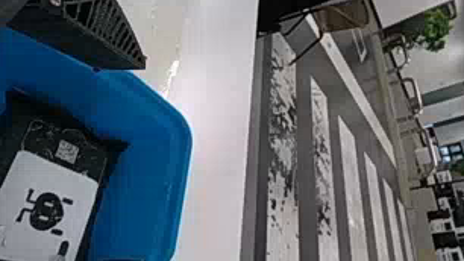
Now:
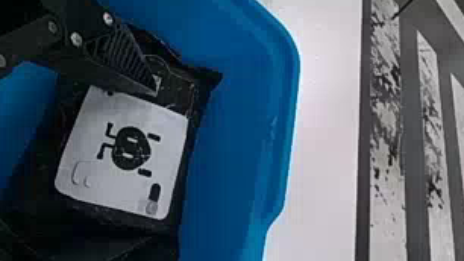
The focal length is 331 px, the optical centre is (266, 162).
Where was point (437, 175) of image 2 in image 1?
[326, 205]
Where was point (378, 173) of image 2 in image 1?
[274, 204]
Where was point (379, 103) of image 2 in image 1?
[277, 140]
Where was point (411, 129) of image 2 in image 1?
[304, 164]
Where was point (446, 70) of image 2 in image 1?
[334, 113]
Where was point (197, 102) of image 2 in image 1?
[107, 168]
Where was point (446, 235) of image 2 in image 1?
[333, 260]
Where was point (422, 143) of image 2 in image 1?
[313, 176]
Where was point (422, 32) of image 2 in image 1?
[315, 78]
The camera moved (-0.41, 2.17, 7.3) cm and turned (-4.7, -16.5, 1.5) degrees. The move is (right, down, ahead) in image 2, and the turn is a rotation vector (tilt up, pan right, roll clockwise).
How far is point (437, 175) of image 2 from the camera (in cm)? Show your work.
In image 1: (326, 205)
Lens distortion: small
Without the rotation = (326, 205) rotated by (4.7, 16.5, -1.5) degrees = (433, 177)
Disparity in x = 433 - 437 = -4 px, too small to triangulate
Estimated depth: about 249.7 cm
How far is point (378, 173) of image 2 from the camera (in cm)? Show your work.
In image 1: (274, 204)
Lens distortion: small
Without the rotation = (274, 204) rotated by (4.7, 16.5, -1.5) degrees = (373, 176)
Disparity in x = 373 - 378 = -5 px, too small to triangulate
Estimated depth: about 191.1 cm
